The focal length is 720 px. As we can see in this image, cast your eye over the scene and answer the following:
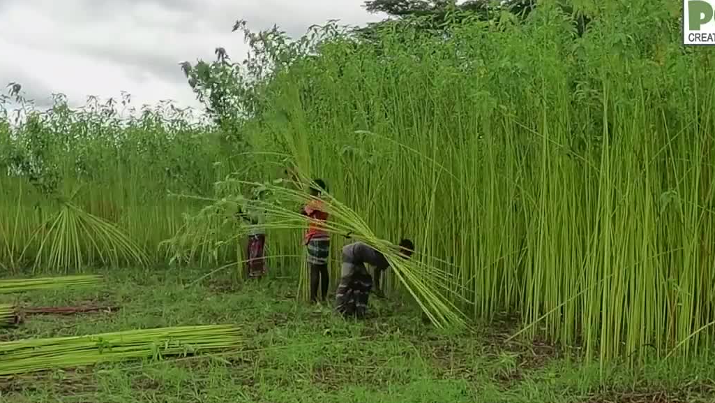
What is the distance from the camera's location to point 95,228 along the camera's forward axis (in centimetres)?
1000

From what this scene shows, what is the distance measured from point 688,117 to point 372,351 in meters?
2.57

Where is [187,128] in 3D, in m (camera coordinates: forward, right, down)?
(10.87, -2.57, -1.11)

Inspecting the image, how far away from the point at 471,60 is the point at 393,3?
61.9 feet

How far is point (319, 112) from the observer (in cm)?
749

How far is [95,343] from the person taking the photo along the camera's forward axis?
4.99 m

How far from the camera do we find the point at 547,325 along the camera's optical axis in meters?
5.36

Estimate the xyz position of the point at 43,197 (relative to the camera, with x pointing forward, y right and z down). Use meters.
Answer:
(9.82, -4.32, -0.06)

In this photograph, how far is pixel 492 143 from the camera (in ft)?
18.8

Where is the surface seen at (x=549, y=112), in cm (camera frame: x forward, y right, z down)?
(507, 134, -62)

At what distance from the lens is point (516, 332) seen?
5.42 metres

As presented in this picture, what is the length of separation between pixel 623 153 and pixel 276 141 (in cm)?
377

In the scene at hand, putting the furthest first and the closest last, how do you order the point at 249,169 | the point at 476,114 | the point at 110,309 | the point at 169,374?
the point at 249,169, the point at 110,309, the point at 476,114, the point at 169,374

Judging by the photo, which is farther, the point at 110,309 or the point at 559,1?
the point at 110,309

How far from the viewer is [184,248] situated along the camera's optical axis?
8846 mm

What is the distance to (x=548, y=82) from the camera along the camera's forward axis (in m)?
4.95

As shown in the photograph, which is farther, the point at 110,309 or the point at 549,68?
the point at 110,309

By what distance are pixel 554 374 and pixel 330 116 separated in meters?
3.88

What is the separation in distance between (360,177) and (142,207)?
4.42 m

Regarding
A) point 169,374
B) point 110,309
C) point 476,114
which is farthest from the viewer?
point 110,309

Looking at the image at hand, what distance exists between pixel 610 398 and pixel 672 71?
201 cm

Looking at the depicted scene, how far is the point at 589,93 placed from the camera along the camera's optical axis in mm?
4621

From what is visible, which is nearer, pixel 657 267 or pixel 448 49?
pixel 657 267
